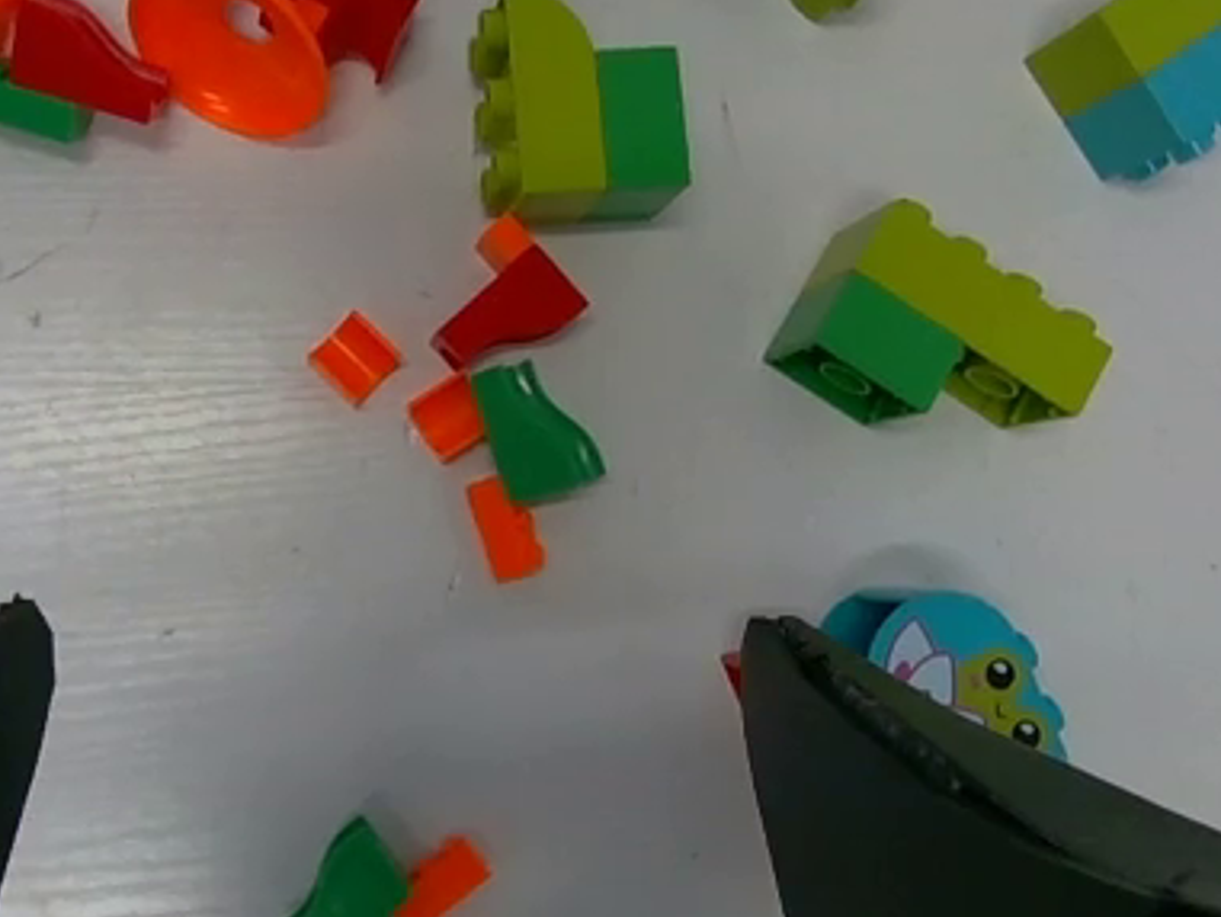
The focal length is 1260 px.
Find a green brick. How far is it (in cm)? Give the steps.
Location: (854, 344)
Edge pixels: (795, 305), (934, 398)
Apparent span = sqrt((934 - 795)**2 + (398 - 305)**2) = 167 px
True span ~ 3.8 cm
Distance from the camera = focal length * true span / apparent span = 1260 * 3.8 / 167 = 28.7 cm
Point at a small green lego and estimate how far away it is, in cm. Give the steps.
Location: (549, 460)
Edge pixels: (506, 367), (563, 495)
Apparent span = sqrt((563 - 506)**2 + (495 - 367)**2) = 140 px
True span ~ 3.2 cm
Distance from the camera = focal length * true span / apparent span = 1260 * 3.2 / 140 = 28.8 cm
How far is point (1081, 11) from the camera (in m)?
0.326
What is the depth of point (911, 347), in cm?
28.3
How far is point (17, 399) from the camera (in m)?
0.290
